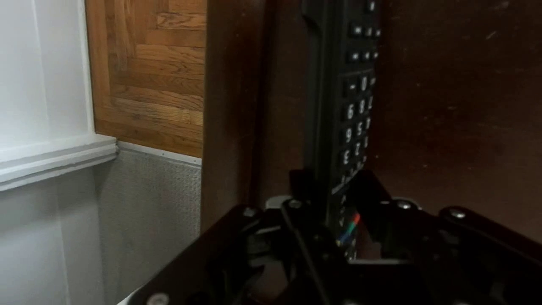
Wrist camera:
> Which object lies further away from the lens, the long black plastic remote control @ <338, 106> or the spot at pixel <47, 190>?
The spot at pixel <47, 190>.
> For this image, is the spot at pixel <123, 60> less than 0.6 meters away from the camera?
no
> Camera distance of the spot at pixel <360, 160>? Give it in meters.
Depth: 0.166 meters.
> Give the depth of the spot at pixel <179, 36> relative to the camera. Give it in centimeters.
Somewhere near 109.3 centimeters.
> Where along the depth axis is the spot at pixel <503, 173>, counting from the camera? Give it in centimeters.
I'd estimate 17.4 centimeters.
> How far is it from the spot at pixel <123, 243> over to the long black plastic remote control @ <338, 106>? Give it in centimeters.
Somewhere around 159.7 centimeters.
